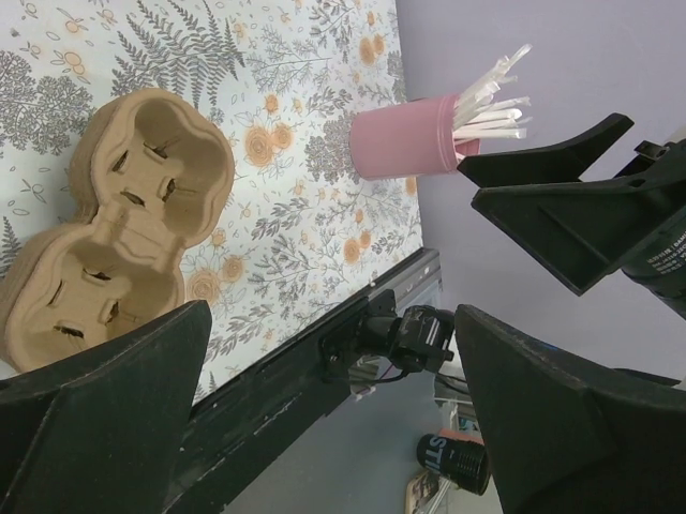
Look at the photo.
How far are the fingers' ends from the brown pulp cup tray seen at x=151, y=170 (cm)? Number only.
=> 25.7
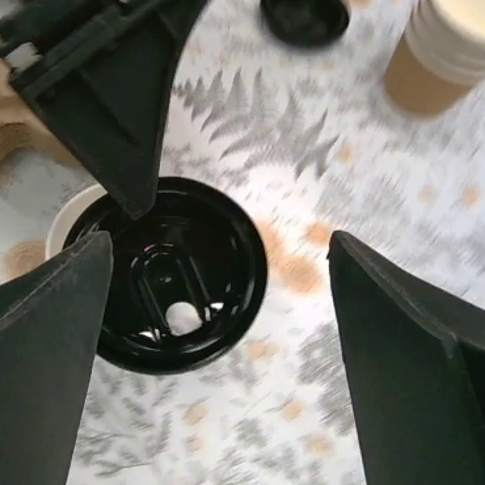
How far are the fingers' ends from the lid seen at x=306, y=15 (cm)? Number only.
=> 41.6
